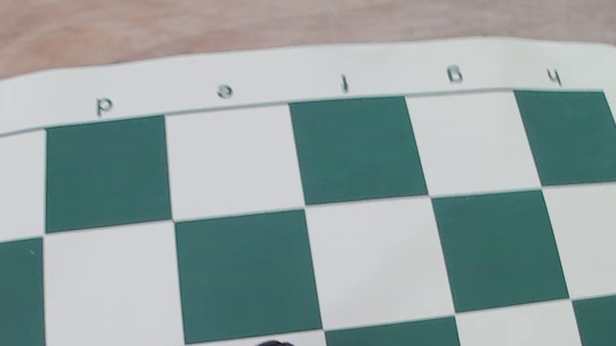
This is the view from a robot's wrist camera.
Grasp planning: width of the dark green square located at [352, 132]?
It's about 1.4in across.
